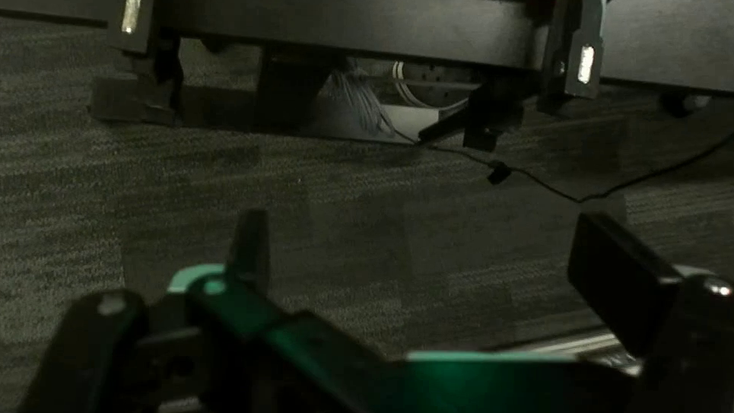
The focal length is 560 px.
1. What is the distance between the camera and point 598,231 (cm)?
Estimated at 15 centimeters.
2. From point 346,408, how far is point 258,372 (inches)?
1 inch or so.
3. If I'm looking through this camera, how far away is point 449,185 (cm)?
I'd estimate 126 centimeters.
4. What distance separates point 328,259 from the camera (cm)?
The camera is 118 centimeters from point 328,259.
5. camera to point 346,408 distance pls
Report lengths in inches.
3 inches from the camera.
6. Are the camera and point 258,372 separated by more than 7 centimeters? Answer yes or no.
Yes
